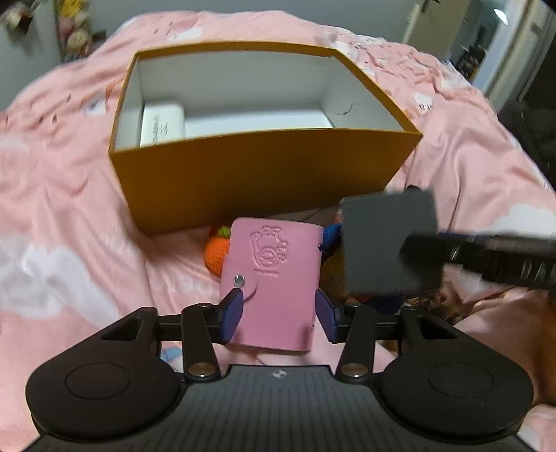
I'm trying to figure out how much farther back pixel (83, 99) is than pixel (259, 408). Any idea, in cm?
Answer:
26.7 cm
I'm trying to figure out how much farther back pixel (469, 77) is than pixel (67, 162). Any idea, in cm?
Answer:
245.8 cm
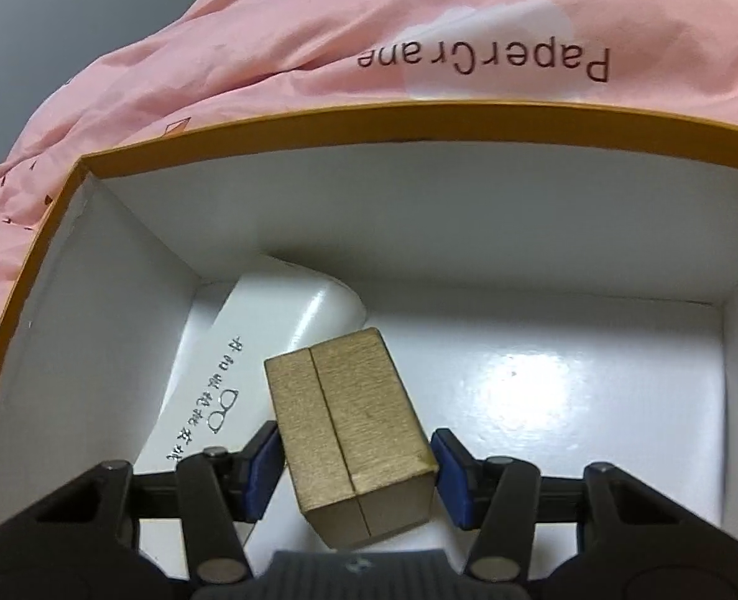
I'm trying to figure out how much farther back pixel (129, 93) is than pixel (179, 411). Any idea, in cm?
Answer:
13.8 cm
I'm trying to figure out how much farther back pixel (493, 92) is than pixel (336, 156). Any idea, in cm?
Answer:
12.9 cm
